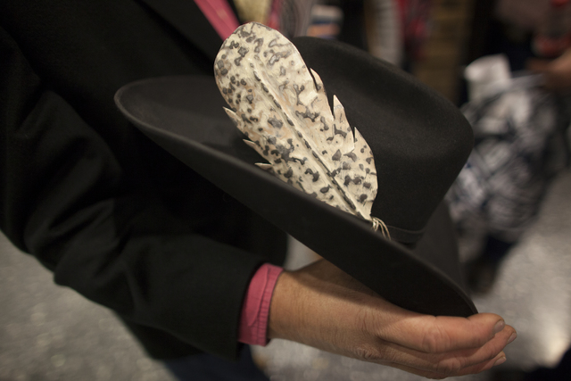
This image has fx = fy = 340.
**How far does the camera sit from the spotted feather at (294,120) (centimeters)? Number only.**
27.3

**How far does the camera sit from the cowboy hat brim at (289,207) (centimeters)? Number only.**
23.6

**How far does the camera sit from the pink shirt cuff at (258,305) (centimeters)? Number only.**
31.3

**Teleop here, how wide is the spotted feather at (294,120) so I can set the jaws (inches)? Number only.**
2.8

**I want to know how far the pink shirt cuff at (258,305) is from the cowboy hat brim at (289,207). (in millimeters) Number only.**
125

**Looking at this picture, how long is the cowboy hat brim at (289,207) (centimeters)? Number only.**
30.9

